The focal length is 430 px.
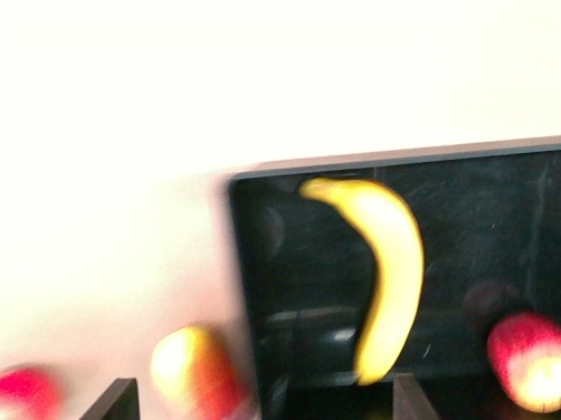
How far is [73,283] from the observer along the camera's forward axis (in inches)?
16.09

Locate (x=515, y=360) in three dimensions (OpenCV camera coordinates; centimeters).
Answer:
(19.6, 12.5, 34.8)

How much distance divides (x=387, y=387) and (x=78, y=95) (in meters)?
0.378

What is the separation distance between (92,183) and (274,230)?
0.164m

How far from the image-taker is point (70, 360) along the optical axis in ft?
1.413

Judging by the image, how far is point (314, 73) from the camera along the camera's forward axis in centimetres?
35.1

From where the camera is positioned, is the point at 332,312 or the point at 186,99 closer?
the point at 186,99

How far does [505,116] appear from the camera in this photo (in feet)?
1.157

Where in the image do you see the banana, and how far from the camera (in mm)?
[391, 274], 351 mm

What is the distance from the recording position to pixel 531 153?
35.8cm

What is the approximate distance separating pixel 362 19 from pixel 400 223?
0.535 ft

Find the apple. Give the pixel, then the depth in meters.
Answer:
(536, 361), 0.340 meters

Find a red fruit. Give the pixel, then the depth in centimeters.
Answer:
(15, 398), 38.8 centimeters

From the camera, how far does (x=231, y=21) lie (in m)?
0.344

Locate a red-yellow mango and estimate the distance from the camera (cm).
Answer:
(199, 384), 37.1 cm

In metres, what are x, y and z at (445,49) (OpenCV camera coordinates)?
(0.131, -0.127, 0.342)

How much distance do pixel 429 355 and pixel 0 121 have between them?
1.438ft

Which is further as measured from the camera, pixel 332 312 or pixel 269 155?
pixel 332 312

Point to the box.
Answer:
[254,318]

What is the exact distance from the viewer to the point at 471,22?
0.336 m

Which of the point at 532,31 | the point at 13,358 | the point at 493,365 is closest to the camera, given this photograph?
the point at 532,31

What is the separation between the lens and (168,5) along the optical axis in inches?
13.52
